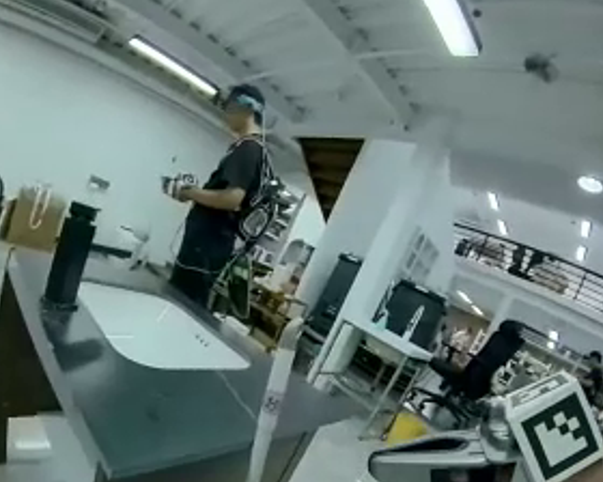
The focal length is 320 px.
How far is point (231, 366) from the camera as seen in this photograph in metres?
0.570

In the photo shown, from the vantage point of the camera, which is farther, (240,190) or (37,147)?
(37,147)

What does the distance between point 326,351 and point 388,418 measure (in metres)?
0.784

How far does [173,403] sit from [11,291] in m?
0.718

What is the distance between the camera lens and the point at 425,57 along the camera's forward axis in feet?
8.190

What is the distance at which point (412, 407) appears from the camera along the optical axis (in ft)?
8.071

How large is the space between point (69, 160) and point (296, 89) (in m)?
2.890

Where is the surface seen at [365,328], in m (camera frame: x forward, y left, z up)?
(2.501, -0.511, -0.675)

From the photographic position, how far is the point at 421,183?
294.3cm

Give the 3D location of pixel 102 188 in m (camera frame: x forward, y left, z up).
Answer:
(4.129, 2.628, 0.830)

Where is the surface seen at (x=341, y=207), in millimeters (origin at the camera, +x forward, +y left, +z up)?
(3650, -430, 369)

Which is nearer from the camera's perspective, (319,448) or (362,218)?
(319,448)

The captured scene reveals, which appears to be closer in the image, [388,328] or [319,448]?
[319,448]

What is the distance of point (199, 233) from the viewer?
1.575 meters

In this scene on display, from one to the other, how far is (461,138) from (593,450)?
3.238 metres

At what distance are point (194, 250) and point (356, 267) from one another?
2.089m

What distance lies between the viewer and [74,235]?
0.486m

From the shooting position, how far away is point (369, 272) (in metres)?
2.875

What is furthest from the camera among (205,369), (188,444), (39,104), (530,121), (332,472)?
(39,104)

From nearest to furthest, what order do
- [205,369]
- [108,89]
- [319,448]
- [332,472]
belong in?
[205,369] < [332,472] < [319,448] < [108,89]

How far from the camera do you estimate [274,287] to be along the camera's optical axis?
10.298 feet

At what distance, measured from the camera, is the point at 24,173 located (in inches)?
135.07

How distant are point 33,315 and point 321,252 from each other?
321.9 centimetres
